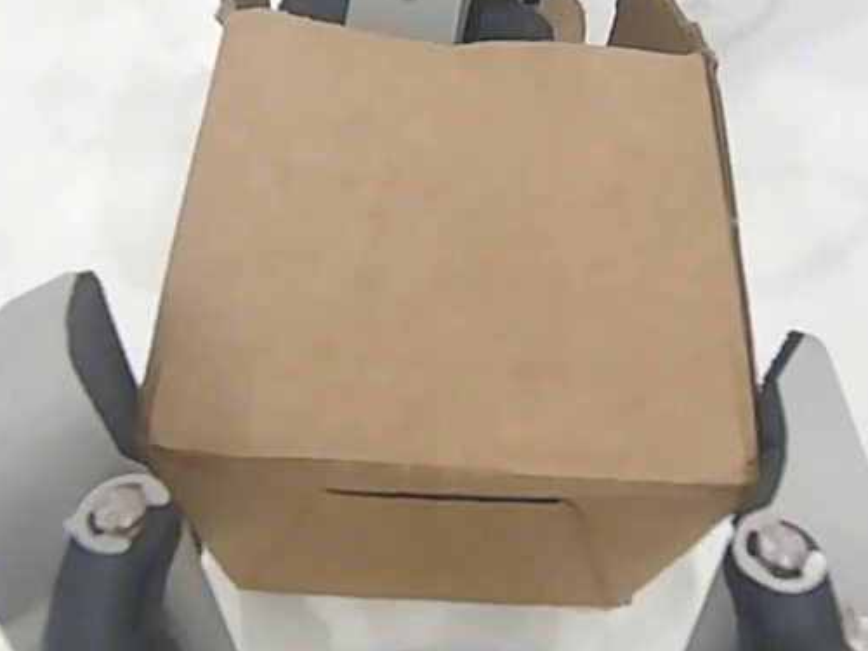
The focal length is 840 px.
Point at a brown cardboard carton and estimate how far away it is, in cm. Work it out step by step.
Location: (457, 355)
Edge pixels: (170, 255), (743, 298)
Apparent size = sqrt((743 - 170)^2 + (298 - 255)^2) = 575 px
True size: about 8.2 cm
Depth = focal length * true size / apparent size = 840 * 8.2 / 575 = 12.0 cm
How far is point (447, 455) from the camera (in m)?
0.10
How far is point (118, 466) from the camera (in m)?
0.09
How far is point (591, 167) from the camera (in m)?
0.13
